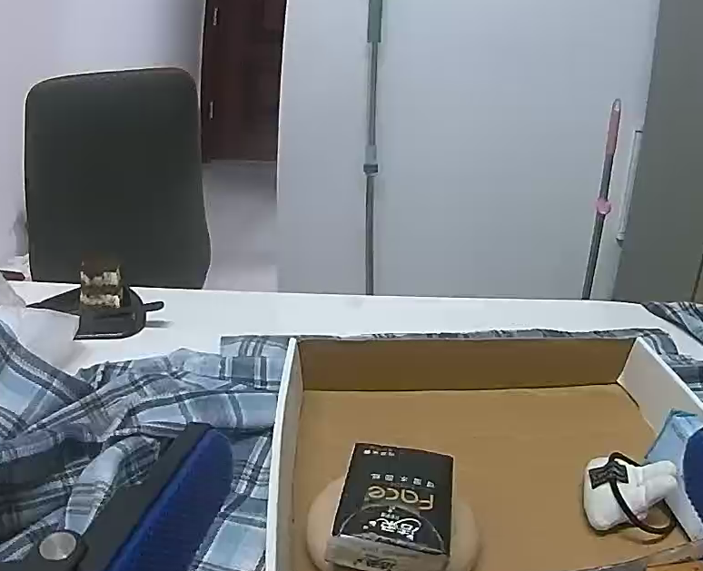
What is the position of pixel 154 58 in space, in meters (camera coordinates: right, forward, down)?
(-1.261, 3.094, -1.355)

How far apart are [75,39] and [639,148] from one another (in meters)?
2.41

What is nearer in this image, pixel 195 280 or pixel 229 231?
pixel 195 280

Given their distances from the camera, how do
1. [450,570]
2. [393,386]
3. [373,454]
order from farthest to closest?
1. [393,386]
2. [373,454]
3. [450,570]

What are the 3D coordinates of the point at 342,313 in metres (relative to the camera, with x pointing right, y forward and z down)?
(-0.008, 0.486, 0.024)

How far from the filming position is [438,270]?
4.955ft

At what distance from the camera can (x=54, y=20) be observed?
6.592 ft

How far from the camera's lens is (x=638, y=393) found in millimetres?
344

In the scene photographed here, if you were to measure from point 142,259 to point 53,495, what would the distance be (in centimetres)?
93.7

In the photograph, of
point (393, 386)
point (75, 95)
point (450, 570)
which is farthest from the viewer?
point (75, 95)

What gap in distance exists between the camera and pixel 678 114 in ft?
3.48

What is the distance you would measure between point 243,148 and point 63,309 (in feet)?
12.33

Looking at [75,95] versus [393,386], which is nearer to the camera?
[393,386]

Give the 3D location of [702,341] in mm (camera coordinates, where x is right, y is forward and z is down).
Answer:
(321, 441, 55)

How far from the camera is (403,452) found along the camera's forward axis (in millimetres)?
256

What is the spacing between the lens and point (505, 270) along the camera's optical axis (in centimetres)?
149.0

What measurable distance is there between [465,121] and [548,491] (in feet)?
3.95

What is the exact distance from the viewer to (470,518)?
0.806ft

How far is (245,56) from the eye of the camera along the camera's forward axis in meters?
3.75

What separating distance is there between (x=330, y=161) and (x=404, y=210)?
234 mm

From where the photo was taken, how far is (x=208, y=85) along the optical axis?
3.87 m

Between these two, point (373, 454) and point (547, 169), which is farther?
point (547, 169)

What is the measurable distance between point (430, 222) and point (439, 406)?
114.4 centimetres
